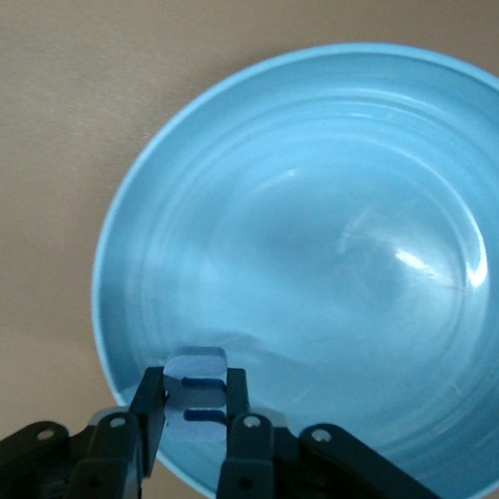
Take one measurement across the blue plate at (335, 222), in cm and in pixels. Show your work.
Actual span ≈ 16.4 cm
Opposite edges: (298, 429), (409, 48)
Span in pixels = √((409 - 298)² + (429 - 48)²) = 397 px
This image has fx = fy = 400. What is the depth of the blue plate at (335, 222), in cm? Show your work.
Distance from the camera = focal length · actual span / span in pixels = 400 · 16.4 / 397 = 16.5 cm
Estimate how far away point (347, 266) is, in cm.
17.5
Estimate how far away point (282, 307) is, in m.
0.180
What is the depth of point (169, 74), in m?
0.169
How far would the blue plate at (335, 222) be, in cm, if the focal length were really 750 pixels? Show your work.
Distance from the camera = focal length · actual span / span in pixels = 750 · 16.4 / 397 = 31.0 cm
